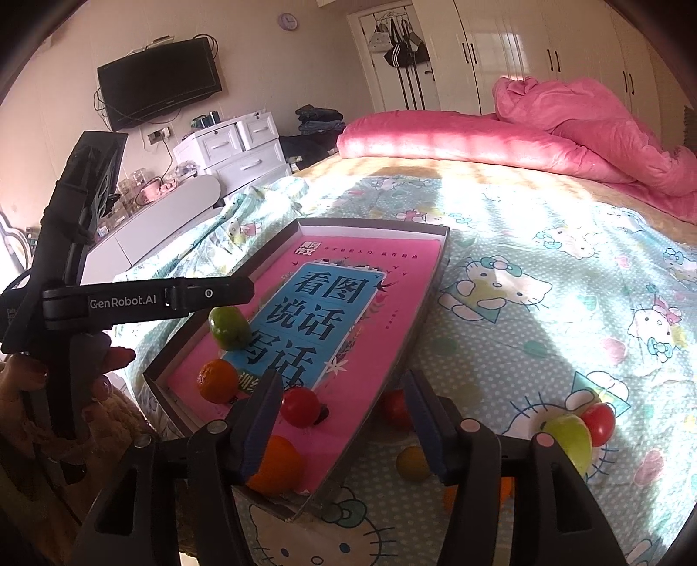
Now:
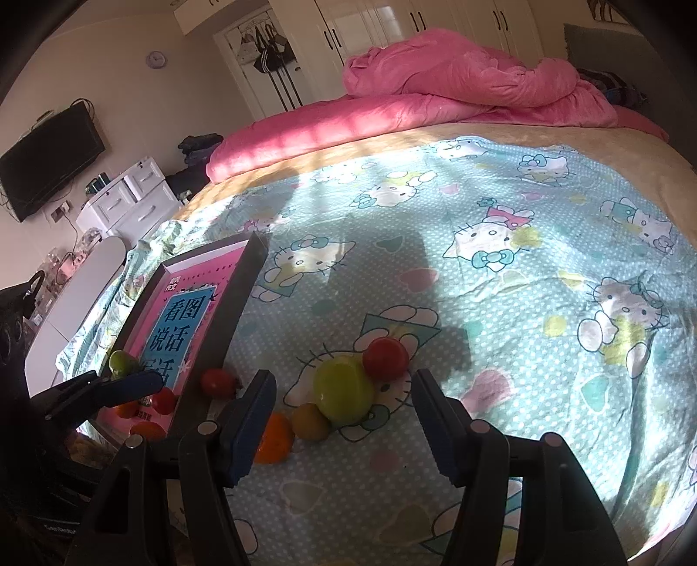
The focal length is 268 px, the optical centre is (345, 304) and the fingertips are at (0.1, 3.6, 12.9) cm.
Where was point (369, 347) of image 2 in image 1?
[587, 409]
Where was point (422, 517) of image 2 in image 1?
out of view
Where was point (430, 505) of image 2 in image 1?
out of view
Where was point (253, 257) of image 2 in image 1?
[442, 257]
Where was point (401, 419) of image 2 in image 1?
[594, 485]
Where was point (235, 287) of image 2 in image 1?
[432, 288]
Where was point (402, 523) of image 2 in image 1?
out of view
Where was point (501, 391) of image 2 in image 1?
[659, 470]
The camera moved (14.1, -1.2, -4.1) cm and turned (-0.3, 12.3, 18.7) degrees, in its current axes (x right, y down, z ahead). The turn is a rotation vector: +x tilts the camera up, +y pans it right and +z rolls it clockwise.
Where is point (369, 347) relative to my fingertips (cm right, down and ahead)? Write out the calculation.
In image 1: (587, 409)
Lens distortion: too large to triangulate
Depth by eye: about 19.0 cm
Right of the camera = (x - centre x) * depth / focal length = (369 - 345) * 19.0 / 268 = 1.7 cm
Down from the camera = (y - centre y) * depth / focal length = (347 - 304) * 19.0 / 268 = 3.0 cm
Offset = (right, down, depth) - fingertips = (1.7, 3.0, 19.0) - (0.1, 3.6, 12.9) = (1.6, -0.6, 6.1) cm
Between the fingers? no
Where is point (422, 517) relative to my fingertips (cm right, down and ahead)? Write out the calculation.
In image 1: out of view, so can't triangulate
Depth by eye: about 11.0 cm
Right of the camera: about 4.3 cm
Down from the camera: about 11.9 cm
Offset = (right, down, depth) - fingertips = (4.3, 11.9, 11.0) - (0.1, 3.6, 12.9) = (4.2, 8.3, -1.9) cm
Between the fingers? no
